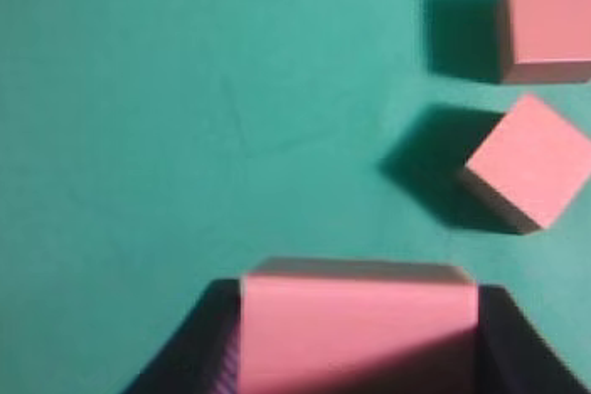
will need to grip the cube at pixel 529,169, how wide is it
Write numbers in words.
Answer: three centimetres
